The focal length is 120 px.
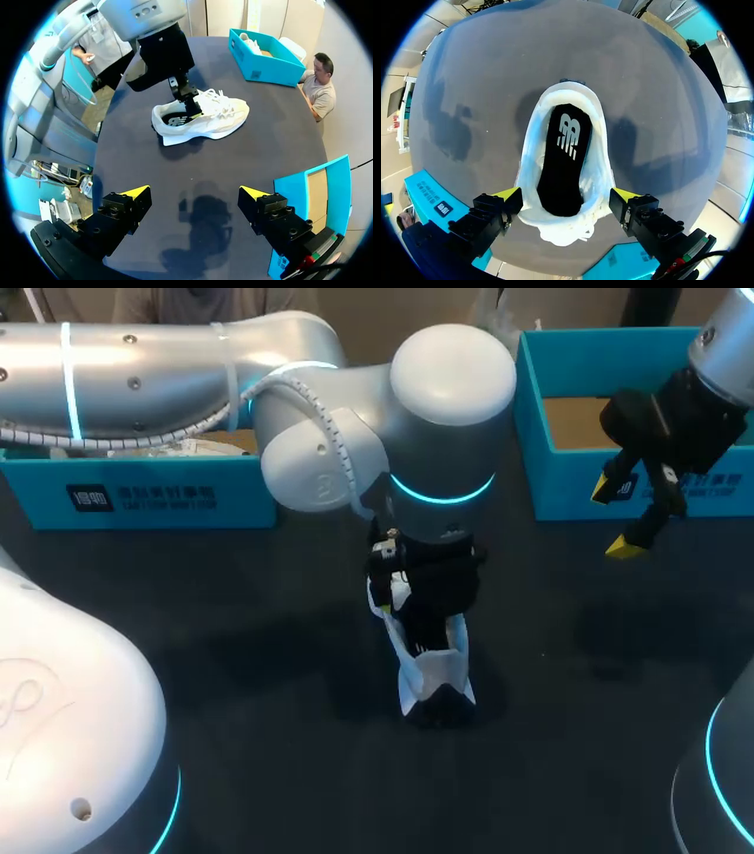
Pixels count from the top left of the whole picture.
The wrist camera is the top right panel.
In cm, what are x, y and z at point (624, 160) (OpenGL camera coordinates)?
(11.0, -3.4, -21.3)

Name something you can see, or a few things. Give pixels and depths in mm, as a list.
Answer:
- black insole [564, 157]: 165 mm

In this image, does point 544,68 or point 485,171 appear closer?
point 544,68

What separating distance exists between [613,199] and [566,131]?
102 millimetres

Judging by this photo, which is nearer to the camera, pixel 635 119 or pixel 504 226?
pixel 504 226

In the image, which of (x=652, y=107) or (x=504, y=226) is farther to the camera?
(x=652, y=107)

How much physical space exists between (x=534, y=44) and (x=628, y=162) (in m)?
0.297

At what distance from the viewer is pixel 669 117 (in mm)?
198

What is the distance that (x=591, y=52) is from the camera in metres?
0.183

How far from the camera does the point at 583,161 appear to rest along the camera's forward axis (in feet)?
0.530

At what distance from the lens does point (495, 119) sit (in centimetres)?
20.5

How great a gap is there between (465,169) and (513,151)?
0.519 feet

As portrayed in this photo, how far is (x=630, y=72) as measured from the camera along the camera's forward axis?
187 mm

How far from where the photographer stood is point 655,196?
0.744 ft

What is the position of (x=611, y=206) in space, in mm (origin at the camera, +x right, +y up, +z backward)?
(40, -56, -93)

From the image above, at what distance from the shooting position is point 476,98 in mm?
198

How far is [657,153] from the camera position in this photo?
0.211m

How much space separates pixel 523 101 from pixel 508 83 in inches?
2.04
